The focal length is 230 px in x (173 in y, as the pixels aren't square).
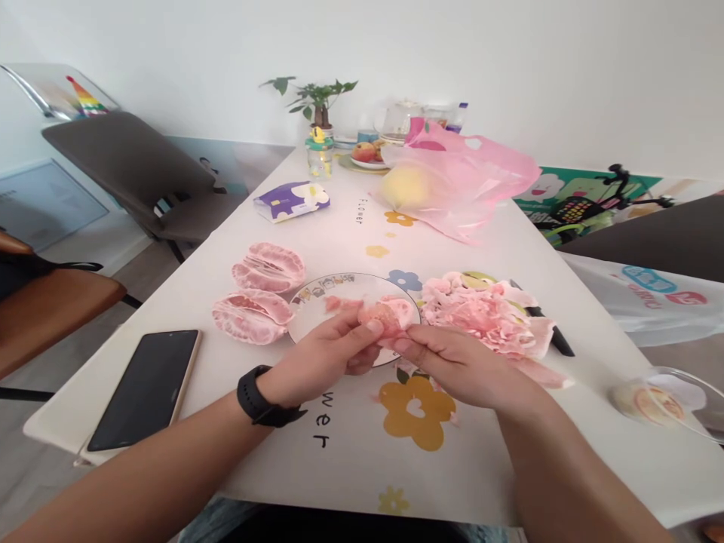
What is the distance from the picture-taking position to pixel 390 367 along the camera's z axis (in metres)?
0.33

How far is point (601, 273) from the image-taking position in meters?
0.70

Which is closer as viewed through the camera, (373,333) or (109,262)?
(373,333)

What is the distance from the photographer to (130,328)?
13.17 inches

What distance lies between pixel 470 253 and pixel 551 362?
11.79 inches

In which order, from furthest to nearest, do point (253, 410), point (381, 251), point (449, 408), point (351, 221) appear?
point (351, 221), point (381, 251), point (449, 408), point (253, 410)

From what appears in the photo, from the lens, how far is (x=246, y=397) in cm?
20.4

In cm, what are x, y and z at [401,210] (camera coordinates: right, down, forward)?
(10.0, -20.3, 59.4)

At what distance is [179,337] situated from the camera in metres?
0.33

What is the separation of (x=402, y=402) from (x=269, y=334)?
205 millimetres

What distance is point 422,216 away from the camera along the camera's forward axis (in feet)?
1.85

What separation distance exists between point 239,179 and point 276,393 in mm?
1536

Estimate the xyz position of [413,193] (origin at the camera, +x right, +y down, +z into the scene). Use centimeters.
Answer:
(11.9, -23.9, 54.9)

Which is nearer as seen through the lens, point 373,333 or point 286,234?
point 373,333

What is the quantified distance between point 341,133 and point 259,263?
1.05 metres

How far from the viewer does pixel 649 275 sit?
24.79 inches

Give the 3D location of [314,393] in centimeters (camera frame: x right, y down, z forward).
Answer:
(-4.2, 14.3, 20.5)

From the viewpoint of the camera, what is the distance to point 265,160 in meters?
1.15

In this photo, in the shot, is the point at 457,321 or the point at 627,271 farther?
the point at 627,271

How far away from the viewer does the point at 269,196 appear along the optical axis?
0.55 m

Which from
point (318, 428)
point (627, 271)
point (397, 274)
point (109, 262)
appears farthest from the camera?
point (109, 262)

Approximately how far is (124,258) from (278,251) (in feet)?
5.19

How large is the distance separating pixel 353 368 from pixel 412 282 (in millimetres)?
266
